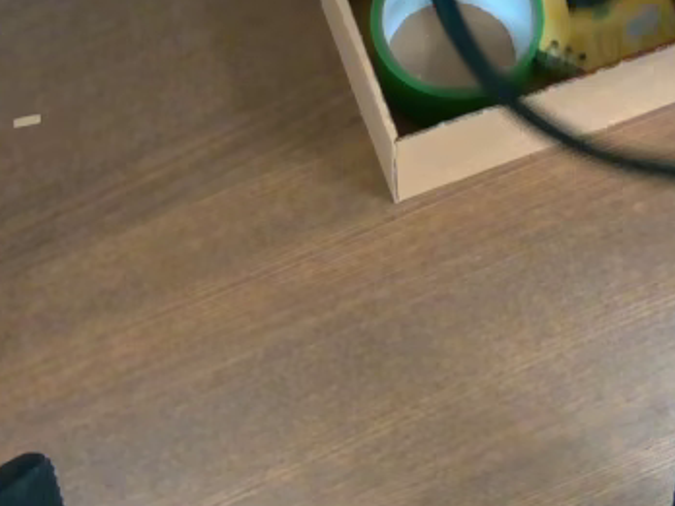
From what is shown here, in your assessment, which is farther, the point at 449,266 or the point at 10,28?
the point at 10,28

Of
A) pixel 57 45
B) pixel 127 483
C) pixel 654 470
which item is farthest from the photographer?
pixel 57 45

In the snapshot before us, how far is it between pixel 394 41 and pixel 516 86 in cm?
8.4

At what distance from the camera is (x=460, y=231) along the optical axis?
35.4 centimetres

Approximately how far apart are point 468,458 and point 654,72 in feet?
0.71

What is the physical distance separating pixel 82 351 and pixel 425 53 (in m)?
0.26

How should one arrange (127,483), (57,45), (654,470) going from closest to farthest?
(654,470)
(127,483)
(57,45)

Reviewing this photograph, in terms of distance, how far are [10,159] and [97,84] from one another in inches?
2.75

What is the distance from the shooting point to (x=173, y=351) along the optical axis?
0.36 m

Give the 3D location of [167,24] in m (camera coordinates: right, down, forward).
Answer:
(-0.104, -0.142, 0.398)

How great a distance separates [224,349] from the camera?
359mm

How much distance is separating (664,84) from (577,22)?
69 millimetres

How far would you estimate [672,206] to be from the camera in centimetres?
34.2

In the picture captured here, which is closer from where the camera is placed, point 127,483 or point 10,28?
point 127,483

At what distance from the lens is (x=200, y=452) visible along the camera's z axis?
35.1cm

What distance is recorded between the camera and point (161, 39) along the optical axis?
0.40m

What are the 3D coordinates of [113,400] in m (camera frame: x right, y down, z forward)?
(-0.126, 0.083, 0.362)

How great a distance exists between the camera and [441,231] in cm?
35.6

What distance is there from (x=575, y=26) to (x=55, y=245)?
1.077ft

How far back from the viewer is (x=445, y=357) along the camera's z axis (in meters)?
0.34

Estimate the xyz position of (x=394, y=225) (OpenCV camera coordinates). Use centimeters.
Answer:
(3.3, -1.5, 35.9)

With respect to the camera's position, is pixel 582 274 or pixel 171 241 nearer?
pixel 582 274

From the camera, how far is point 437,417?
1.113ft
